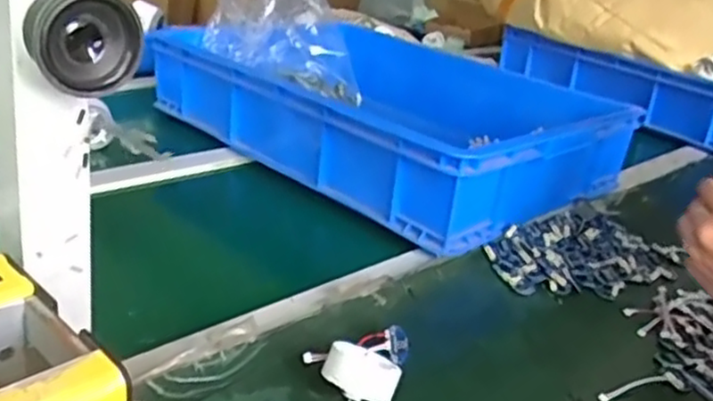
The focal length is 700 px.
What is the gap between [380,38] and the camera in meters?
1.236

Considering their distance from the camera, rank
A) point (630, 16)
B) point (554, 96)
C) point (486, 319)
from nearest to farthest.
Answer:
1. point (486, 319)
2. point (554, 96)
3. point (630, 16)

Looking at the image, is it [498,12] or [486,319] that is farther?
[498,12]

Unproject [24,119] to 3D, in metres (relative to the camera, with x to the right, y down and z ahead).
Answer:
(-0.174, -0.042, 0.365)

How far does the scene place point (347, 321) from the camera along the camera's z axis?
0.594 meters

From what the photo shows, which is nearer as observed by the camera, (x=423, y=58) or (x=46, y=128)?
(x=46, y=128)

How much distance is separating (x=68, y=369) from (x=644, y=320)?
56.2 cm

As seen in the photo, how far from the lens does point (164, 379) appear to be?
492 mm

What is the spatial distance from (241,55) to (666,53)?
0.782m

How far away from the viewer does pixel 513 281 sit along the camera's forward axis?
0.706 metres

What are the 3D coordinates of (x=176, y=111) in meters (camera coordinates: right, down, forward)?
(-0.265, -0.131, 1.027)

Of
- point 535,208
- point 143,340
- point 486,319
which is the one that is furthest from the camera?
point 143,340

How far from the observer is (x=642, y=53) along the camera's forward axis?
1295mm

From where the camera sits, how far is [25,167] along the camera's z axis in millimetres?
376

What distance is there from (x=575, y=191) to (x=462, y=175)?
29.7cm

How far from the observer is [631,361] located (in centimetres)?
61.8

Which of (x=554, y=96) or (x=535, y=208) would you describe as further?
(x=554, y=96)

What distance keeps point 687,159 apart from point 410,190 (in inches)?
26.79

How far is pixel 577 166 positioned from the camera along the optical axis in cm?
88.0

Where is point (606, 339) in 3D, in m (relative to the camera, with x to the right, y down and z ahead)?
(0.232, 0.128, 0.645)

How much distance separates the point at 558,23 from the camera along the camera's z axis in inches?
54.23

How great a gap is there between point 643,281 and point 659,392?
0.171m

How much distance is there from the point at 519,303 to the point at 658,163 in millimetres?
623
